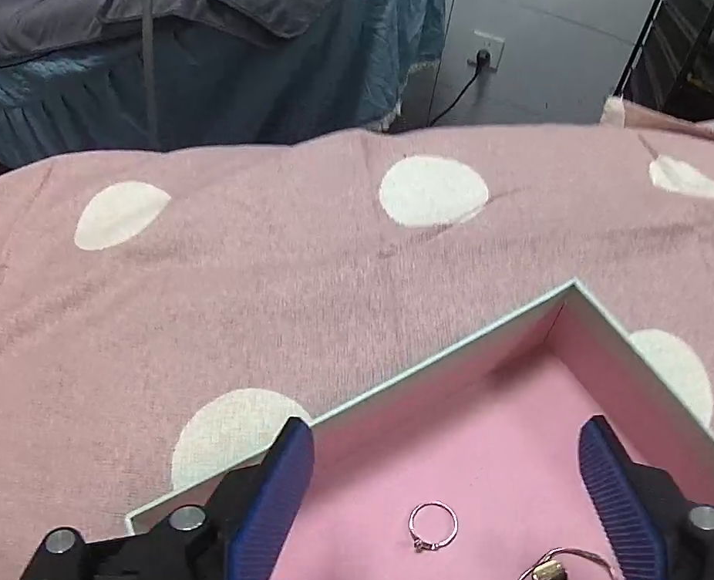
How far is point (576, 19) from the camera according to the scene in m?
0.969

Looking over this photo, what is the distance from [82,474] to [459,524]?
0.549 ft

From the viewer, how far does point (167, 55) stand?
61.0 cm

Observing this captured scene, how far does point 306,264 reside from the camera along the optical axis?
0.831 feet

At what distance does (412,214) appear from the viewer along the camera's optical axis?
0.912ft

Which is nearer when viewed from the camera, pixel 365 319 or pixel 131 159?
pixel 365 319

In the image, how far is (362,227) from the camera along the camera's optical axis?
273 mm

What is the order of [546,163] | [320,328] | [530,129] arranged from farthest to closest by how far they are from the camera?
[530,129], [546,163], [320,328]

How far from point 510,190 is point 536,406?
0.486 feet

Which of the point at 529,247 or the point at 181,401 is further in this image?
the point at 529,247

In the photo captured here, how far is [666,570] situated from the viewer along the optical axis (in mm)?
58

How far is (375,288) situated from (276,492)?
155 millimetres

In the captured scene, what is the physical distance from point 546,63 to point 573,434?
46.99 inches

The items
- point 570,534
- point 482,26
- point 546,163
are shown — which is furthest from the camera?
point 482,26

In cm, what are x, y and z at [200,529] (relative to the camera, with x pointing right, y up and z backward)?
(-3.1, -4.3, -7.7)

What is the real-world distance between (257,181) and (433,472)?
205 millimetres

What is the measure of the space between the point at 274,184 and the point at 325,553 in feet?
0.707

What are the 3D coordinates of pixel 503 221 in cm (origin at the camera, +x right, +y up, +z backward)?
(8.6, 4.1, -27.0)

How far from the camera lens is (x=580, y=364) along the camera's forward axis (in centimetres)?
20.1

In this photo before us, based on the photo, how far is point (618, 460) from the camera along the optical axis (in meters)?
0.090

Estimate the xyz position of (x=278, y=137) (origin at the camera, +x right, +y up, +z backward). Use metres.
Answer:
(-0.138, 0.254, -0.765)

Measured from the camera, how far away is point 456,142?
328 mm

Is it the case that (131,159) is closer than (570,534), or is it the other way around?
(570,534)
